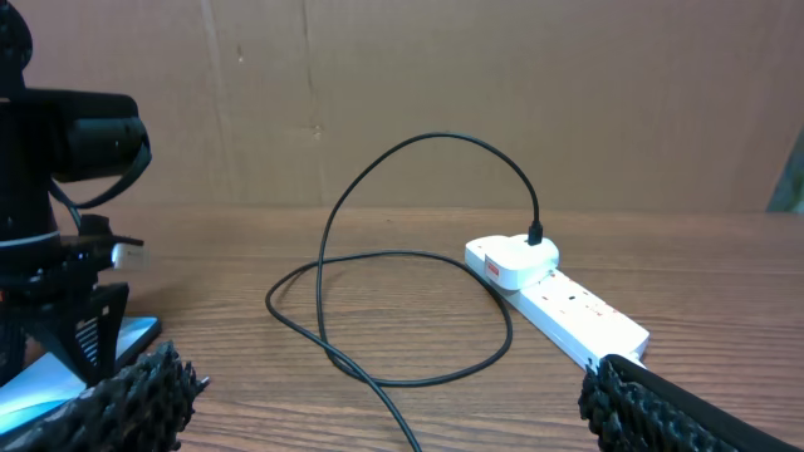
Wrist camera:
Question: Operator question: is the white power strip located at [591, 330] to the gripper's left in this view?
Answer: No

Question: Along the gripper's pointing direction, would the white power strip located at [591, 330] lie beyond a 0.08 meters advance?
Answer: Yes

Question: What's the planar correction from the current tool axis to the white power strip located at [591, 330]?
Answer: Right by 0.157 meters; down by 0.147 meters

